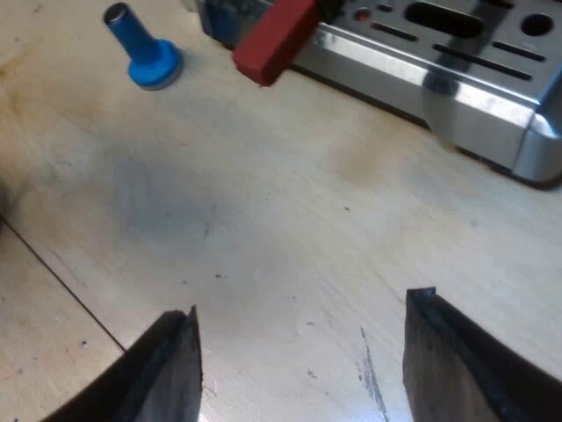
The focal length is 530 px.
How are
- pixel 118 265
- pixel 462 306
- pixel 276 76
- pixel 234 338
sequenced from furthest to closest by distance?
1. pixel 118 265
2. pixel 234 338
3. pixel 462 306
4. pixel 276 76

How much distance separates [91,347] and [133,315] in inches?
1.46

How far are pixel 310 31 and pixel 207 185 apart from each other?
190mm

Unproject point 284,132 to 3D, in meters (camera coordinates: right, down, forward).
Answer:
(-0.003, -0.070, 0.428)

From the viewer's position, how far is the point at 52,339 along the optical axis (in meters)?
0.407

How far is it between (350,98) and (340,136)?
3.6 centimetres

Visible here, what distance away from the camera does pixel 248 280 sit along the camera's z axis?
37.9cm

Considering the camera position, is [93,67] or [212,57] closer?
[212,57]

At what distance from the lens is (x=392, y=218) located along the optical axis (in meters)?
0.368

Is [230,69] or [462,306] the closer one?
[462,306]

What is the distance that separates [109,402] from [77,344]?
0.352 m

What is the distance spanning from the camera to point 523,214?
0.341 m

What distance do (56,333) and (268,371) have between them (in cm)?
17.4

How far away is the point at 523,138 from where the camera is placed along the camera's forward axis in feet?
1.025

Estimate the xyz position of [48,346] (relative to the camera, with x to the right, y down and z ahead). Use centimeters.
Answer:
(-18.0, 9.4, 40.5)

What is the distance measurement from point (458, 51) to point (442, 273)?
0.461 feet

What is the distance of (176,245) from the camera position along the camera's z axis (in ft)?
1.351

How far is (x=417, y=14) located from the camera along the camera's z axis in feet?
1.221

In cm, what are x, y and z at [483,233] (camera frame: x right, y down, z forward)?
(12.4, 0.8, 34.4)

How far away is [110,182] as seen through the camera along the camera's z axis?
0.461 meters

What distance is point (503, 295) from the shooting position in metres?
0.324

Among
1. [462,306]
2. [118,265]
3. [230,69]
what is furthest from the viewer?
[230,69]

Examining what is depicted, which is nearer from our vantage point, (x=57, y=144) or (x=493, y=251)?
(x=493, y=251)
